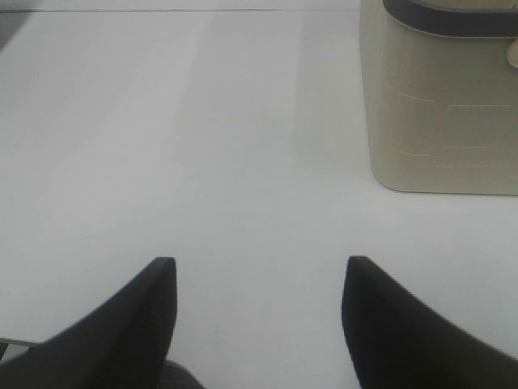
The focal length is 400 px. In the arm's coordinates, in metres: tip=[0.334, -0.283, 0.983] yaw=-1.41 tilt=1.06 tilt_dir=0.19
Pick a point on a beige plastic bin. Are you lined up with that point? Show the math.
Beige plastic bin: pixel (441, 97)
Where the gripper would land if lowered straight down: below the image
Offset right in the image ~ 0.143 m
Offset up in the image ~ 0.200 m
Image right, in the arm's axes = (cos(yaw), sin(yaw)) = (cos(-1.41), sin(-1.41)) = (0.160, -0.987)
Image up, in the arm's axes = (-sin(yaw), cos(yaw)) = (0.987, 0.160)
Move = offset right * image right + offset up * image up = 0.143 * (0.160, -0.987) + 0.200 * (0.987, 0.160) = (0.220, -0.109) m
Goal = tip + move = (0.334, -0.283) + (0.220, -0.109) = (0.554, -0.392) m
Length of the move = sqrt(0.220**2 + (-0.109)**2) = 0.246 m
Lined up (within 0.02 m)? 0.246 >= 0.02, so no
